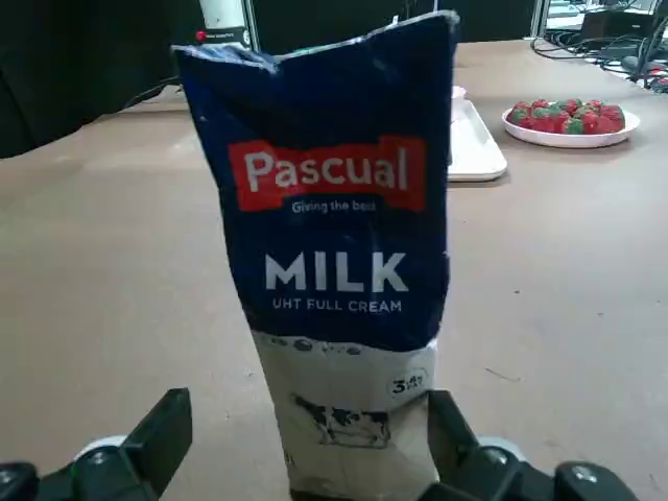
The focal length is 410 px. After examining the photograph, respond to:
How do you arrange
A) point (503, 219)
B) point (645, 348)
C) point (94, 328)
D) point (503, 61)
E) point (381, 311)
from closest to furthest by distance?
point (381, 311) → point (645, 348) → point (94, 328) → point (503, 219) → point (503, 61)

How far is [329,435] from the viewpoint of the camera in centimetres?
15.0

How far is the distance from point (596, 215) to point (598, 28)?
109.4 cm

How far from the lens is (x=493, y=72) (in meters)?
1.048

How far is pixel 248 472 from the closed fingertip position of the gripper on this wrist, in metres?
0.087

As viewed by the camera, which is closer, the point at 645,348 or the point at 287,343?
the point at 287,343

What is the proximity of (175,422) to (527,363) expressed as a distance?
0.697 feet

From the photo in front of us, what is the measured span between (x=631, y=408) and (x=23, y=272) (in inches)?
19.69

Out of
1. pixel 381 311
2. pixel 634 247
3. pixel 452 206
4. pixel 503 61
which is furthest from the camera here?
pixel 503 61

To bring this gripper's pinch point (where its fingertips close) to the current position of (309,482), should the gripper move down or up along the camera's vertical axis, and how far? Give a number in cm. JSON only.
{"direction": "down", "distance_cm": 4.2}

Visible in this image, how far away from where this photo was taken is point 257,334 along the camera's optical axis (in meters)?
0.134

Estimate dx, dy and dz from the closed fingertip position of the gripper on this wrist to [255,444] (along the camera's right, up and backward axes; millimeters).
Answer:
(-35, -51, -65)

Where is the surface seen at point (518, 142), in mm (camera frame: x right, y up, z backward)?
(267, 160, -587)

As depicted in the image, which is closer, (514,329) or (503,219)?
(514,329)

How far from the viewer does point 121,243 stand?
424 mm

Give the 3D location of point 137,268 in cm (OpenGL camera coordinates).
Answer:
(-18.7, -1.6, -38.1)

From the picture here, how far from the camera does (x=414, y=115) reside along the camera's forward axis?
92 mm

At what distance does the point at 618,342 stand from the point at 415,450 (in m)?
0.191

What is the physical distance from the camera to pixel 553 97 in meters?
0.789

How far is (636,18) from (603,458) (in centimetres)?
133.9

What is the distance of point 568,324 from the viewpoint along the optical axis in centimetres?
27.8

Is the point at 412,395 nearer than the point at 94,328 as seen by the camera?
Yes

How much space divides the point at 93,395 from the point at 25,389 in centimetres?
5.0

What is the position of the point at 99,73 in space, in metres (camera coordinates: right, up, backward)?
(-0.559, 0.424, -0.950)

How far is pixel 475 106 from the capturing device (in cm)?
77.3

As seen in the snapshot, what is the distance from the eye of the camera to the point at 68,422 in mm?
241

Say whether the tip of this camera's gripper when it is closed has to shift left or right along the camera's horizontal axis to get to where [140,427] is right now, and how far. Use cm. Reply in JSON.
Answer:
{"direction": "left", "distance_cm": 4.7}
